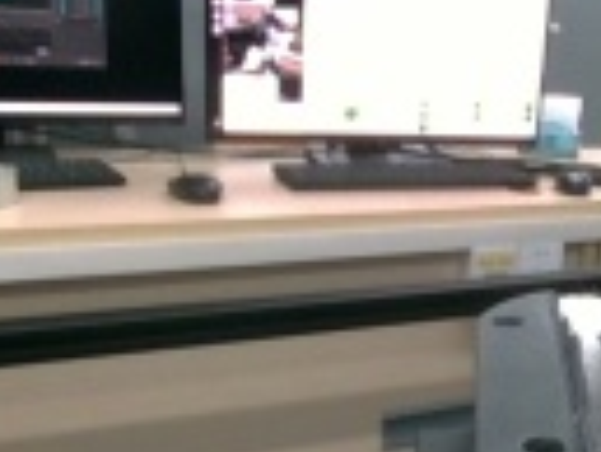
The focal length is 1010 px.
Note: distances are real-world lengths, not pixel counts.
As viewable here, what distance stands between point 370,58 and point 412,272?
1.493 feet

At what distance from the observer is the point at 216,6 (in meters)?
1.674

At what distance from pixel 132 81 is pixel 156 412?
55.6 cm

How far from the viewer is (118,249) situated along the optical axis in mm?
1313

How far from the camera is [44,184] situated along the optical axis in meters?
1.521

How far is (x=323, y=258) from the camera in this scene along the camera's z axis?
4.656 ft

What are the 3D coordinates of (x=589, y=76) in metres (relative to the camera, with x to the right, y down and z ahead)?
(1.355, -0.703, 4.665)

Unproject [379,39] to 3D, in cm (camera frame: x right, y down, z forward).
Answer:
(14.1, -31.4, 175.9)

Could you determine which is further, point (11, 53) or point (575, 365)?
point (11, 53)

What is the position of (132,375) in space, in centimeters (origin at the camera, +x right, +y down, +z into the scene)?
(-21.9, 20.3, 141.1)

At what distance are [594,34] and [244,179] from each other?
3.417m

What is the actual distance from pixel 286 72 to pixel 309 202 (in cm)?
30.8

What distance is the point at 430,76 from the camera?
5.906 ft

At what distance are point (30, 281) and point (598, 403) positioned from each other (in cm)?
124.6

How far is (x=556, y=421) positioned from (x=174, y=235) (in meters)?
1.282

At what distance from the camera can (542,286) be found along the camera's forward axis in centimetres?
120.1

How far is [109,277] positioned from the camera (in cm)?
132.8

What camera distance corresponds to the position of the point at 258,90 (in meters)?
1.726

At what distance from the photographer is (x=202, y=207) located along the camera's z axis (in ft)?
4.785
